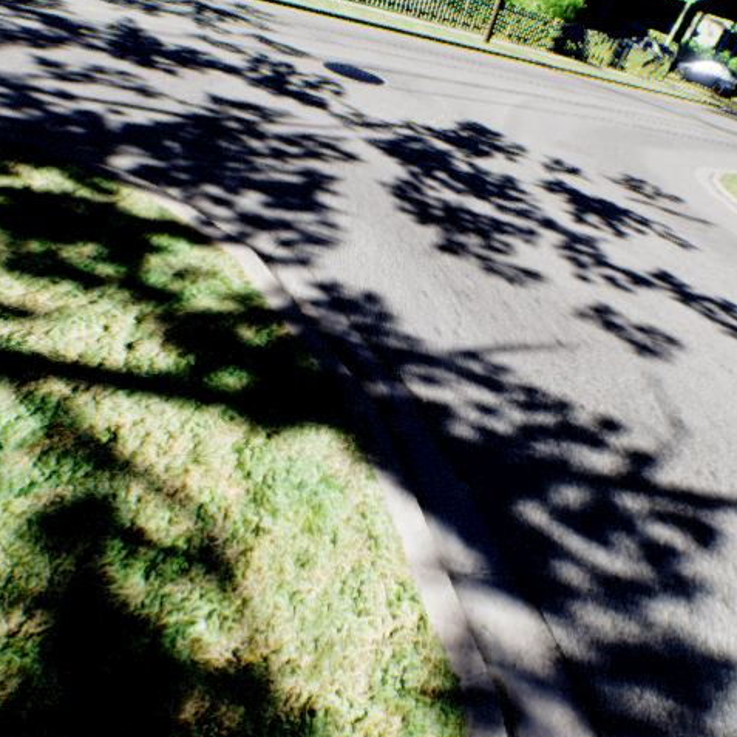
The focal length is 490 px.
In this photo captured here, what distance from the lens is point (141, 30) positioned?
701 centimetres

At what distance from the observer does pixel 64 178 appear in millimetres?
3482

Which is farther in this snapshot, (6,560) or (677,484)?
(677,484)

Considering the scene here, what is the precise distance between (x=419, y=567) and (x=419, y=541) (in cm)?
11

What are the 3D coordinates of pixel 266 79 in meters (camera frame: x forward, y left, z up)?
(6.78, 1.42, 4.07)

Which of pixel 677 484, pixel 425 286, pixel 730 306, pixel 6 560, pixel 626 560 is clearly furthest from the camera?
pixel 730 306

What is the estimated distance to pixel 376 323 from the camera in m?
3.33

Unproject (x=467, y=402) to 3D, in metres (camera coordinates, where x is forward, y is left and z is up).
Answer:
(2.99, -0.61, -0.20)

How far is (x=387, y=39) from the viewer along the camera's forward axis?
12.3 meters

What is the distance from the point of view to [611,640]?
2094 mm

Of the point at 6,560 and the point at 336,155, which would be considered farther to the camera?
the point at 336,155

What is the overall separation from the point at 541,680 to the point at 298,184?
4.13 metres

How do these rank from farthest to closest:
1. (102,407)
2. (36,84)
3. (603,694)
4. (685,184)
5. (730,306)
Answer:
(685,184)
(730,306)
(36,84)
(102,407)
(603,694)

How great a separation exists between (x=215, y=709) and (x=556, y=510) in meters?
1.73

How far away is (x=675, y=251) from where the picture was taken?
5929 millimetres

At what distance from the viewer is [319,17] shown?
39.6ft

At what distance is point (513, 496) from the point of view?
2.52 m

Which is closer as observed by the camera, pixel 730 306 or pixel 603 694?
pixel 603 694

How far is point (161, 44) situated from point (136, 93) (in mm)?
2282

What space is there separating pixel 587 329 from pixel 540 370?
89cm

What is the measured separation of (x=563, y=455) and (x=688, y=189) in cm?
832

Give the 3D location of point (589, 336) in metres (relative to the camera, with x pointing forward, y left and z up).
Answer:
(3.91, -1.80, 0.27)

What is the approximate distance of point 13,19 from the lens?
592 centimetres
